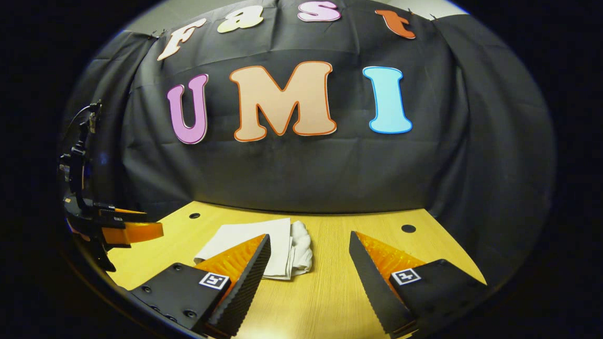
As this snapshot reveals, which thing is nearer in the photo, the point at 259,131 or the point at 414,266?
the point at 414,266

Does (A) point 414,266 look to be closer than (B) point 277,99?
Yes

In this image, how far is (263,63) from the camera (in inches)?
19.84

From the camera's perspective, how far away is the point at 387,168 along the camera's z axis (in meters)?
0.55

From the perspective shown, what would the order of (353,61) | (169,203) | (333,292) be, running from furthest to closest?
(169,203) > (353,61) > (333,292)

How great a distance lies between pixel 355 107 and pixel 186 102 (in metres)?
0.69

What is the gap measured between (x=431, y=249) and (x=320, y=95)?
68.0 centimetres

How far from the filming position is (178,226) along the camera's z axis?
1.733ft

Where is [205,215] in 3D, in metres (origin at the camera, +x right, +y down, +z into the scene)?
(-0.428, 0.235, 0.642)

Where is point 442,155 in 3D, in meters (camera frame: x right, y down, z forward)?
(0.560, -0.060, 0.495)

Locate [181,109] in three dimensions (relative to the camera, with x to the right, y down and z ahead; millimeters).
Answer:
(-526, -293, 550)

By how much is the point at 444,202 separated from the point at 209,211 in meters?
1.08

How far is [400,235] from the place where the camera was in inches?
17.89

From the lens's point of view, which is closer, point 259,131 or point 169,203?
point 259,131

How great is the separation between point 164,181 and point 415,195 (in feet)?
4.06

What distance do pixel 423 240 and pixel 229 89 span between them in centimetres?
91.3

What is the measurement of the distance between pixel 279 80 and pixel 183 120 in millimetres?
450

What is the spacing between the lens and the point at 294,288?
299 millimetres

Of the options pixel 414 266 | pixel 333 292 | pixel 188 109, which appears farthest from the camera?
pixel 188 109

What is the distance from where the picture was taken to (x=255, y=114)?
0.55m

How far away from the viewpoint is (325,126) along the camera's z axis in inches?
21.83

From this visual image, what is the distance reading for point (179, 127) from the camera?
57.7 centimetres

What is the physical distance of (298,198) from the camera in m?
0.64
